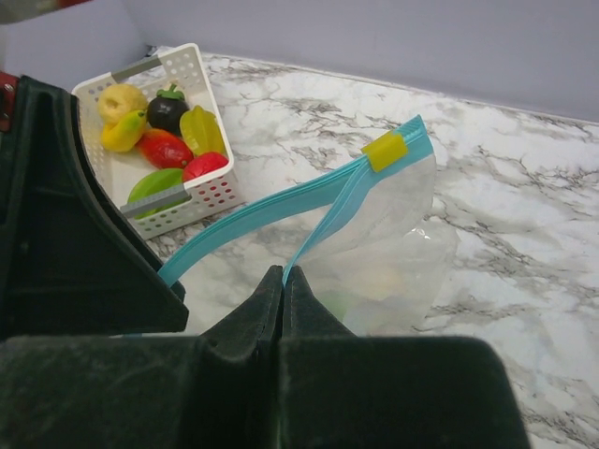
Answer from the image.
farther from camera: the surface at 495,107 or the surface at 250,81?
I'd go with the surface at 250,81.
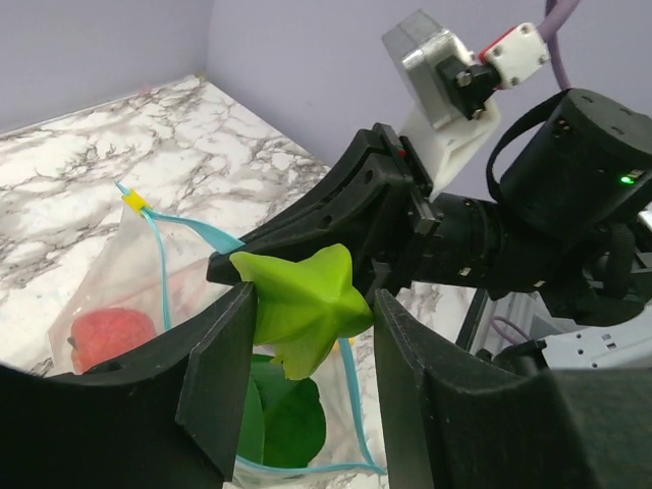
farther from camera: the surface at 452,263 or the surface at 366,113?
I'd go with the surface at 366,113.
